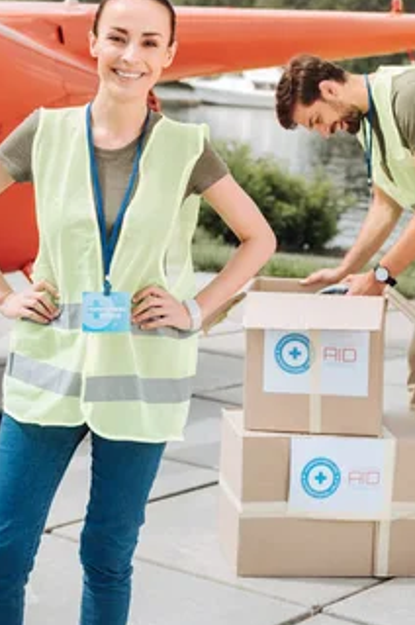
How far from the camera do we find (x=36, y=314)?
102 inches

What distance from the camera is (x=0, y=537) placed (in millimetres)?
2616

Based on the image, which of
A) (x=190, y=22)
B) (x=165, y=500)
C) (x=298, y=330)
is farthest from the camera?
(x=190, y=22)

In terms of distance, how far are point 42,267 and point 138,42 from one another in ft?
1.54

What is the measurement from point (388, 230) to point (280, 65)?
2.86 m

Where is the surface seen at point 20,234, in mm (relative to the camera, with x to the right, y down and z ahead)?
(-791, -331, 5788)

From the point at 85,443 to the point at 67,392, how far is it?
289 cm

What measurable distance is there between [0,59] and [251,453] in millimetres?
2284

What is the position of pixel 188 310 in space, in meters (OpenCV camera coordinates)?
(-0.04, 0.00, 2.62)

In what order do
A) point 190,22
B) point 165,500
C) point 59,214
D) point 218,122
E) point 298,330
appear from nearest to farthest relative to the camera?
point 59,214 < point 298,330 < point 165,500 < point 190,22 < point 218,122

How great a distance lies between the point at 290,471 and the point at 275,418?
0.16m

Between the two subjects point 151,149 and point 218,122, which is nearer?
point 151,149

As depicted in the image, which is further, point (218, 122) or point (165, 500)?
point (218, 122)

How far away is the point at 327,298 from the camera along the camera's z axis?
12.8 feet

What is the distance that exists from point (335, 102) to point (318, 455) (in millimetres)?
1023

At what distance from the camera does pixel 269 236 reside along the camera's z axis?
2749 millimetres

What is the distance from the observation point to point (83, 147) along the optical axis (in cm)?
259

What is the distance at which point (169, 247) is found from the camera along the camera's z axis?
2.62 m

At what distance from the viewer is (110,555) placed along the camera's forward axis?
271 cm

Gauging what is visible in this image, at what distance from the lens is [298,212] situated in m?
13.1

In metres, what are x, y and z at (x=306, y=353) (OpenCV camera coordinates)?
(0.28, 0.12, 3.96)

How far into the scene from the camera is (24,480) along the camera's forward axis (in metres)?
2.61

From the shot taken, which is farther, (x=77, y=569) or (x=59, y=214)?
(x=77, y=569)
